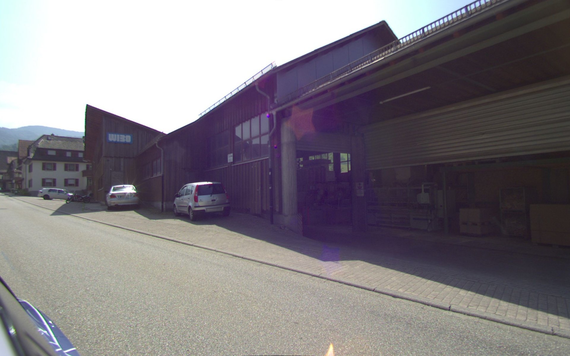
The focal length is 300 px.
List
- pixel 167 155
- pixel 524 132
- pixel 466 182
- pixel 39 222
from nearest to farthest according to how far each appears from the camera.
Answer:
pixel 524 132, pixel 39 222, pixel 466 182, pixel 167 155

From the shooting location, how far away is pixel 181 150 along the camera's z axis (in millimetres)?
17033

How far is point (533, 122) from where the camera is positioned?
8486 mm

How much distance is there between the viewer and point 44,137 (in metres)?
60.3

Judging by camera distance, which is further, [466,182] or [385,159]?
[466,182]

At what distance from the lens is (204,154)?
17.7 metres

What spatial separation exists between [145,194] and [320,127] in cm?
1467

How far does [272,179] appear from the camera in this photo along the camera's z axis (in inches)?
441

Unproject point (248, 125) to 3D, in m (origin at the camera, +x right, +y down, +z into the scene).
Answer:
(-1.43, -2.27, 13.32)

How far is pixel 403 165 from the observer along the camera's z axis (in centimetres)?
1195

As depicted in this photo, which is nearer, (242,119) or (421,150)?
(421,150)

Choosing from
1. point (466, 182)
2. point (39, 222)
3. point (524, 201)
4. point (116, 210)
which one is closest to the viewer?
point (524, 201)

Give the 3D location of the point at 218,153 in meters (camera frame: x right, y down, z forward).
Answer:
(-3.37, -1.23, 16.07)

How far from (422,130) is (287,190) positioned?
5602 millimetres

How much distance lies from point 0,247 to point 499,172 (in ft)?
57.1

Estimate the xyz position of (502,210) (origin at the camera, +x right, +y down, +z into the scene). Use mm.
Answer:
(9636, 1432, 12866)

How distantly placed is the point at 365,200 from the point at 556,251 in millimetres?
6513

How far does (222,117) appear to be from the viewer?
15367 mm

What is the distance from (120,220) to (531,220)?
16720 mm

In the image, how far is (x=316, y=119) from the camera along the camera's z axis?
1229cm

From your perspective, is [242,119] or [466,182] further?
[466,182]

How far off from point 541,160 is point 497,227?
10.0ft

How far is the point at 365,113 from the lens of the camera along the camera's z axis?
11.6 meters
